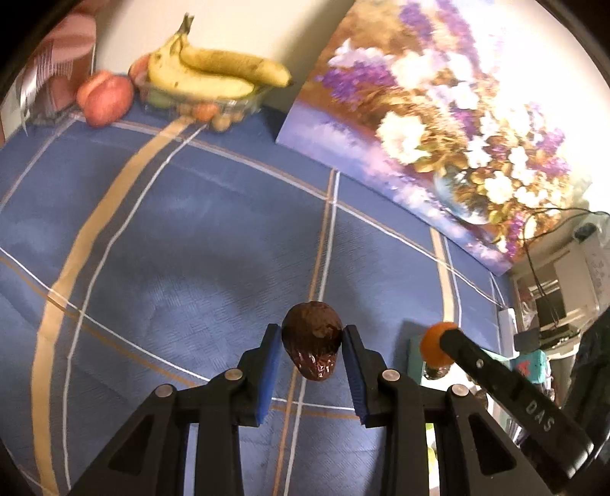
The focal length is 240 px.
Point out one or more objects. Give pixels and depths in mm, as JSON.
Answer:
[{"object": "blue checked cloth", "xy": [190, 237], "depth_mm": 188}, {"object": "dark brown wrinkled fruit", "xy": [311, 350], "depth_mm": 113}]

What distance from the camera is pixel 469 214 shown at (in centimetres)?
33.7

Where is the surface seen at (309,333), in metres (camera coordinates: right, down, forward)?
(0.000, 0.033, 0.113)

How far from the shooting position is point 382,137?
0.267m

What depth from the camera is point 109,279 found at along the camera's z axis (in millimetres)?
142

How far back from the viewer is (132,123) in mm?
201

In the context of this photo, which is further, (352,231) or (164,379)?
(352,231)

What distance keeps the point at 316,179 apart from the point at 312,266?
0.125 meters

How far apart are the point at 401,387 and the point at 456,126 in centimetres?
33.6

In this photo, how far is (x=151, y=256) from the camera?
16.6cm

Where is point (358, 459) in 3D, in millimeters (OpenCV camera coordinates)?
(49, 187, 167)

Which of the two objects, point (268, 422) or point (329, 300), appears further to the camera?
point (329, 300)

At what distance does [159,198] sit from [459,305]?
423 millimetres

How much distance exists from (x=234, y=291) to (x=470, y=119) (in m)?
0.365

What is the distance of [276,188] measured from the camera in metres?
0.250

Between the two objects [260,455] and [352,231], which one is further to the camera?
[352,231]

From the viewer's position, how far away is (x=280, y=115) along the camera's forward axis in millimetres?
323

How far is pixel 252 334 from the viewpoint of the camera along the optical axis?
0.595 ft
